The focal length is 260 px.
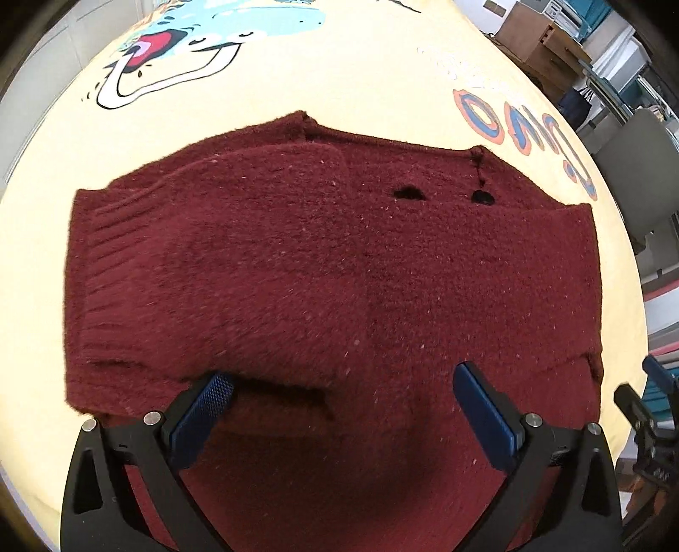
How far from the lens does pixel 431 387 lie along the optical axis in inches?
5.28

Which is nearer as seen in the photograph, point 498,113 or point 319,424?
point 319,424

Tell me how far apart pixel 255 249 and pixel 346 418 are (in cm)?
9.2

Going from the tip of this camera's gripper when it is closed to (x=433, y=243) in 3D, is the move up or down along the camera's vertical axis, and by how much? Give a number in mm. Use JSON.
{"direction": "up", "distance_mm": 62}

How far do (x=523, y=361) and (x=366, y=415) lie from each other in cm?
12.0

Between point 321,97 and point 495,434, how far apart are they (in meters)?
0.256

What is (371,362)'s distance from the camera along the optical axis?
130 millimetres

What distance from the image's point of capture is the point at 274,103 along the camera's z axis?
0.177 meters

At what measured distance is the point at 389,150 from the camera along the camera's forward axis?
6.69 inches

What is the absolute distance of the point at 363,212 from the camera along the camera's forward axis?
152 mm

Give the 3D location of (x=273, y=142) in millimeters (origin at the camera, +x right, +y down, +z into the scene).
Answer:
(-45, -96, 149)

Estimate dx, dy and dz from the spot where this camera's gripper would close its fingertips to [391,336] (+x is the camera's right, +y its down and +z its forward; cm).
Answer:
(2.7, -0.9, 0.8)

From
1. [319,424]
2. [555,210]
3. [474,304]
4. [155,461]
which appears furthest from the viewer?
[555,210]

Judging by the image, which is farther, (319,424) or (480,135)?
(480,135)

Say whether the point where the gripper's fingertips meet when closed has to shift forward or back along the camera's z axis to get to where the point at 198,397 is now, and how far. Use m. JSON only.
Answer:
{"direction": "back", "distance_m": 0.054}

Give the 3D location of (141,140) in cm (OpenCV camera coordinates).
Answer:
(-17.8, -13.0, 15.2)

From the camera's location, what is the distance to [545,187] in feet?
0.694

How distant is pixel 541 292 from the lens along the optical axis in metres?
0.163

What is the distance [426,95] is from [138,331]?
0.318 metres

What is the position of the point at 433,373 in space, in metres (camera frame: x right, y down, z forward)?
(0.051, 0.048, 0.137)

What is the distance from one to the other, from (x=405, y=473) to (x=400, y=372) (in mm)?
63

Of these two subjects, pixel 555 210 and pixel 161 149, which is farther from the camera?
pixel 555 210

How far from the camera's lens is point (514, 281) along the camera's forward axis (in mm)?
160

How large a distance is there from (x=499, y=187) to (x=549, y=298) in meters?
0.102

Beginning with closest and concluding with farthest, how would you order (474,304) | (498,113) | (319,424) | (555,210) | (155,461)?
(155,461) → (319,424) → (474,304) → (555,210) → (498,113)

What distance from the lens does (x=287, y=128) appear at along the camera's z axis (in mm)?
151

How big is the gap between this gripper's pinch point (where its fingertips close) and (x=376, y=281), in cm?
4.5
